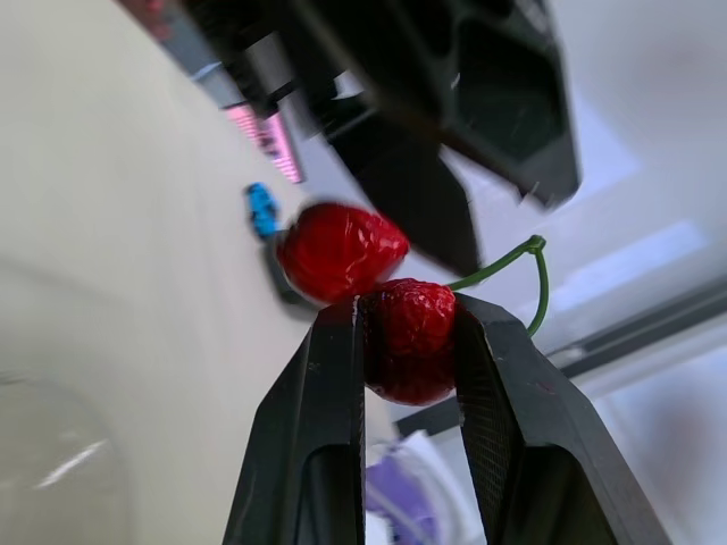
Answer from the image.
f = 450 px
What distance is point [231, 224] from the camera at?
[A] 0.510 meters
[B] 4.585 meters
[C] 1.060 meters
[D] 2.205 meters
[A]
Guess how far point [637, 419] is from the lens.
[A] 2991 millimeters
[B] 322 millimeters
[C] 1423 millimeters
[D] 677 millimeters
[D]
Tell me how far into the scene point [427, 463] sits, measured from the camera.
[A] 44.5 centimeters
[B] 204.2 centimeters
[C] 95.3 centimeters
[A]
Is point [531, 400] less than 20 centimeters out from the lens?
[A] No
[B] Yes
[B]
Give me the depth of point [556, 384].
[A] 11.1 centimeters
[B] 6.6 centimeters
[B]
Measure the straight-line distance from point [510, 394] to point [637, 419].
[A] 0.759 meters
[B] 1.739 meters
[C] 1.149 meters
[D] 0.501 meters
[A]
